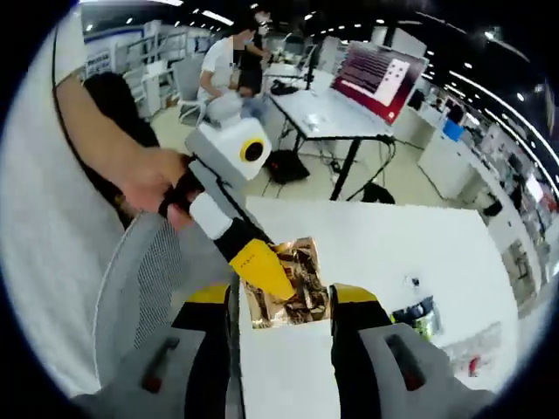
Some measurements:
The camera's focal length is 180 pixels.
Distance from the surface at (272,119) to the surface at (268,126) (meters)? No need to be exact. Answer: 0.09
When you look at this photo, can you tell me which of the two, the surface at (389,297) or the surface at (272,119), is positioned farther away from the camera that took it? Answer: surface at (272,119)
Depth ordering question: the surface at (383,138) in front of the surface at (138,270) relative to the camera? Write 1 for yes and 0 for no. Answer: 0
How much farther from the camera is the surface at (420,184) than the surface at (268,126) (meters)? No need to be exact. Answer: 0.40
Judging from the image, how far is the surface at (138,270) from the surface at (211,205) (meters)? No need to be exact. Answer: 0.17
the depth at the surface at (211,205) (meters)? No need to be exact. Answer: 0.13
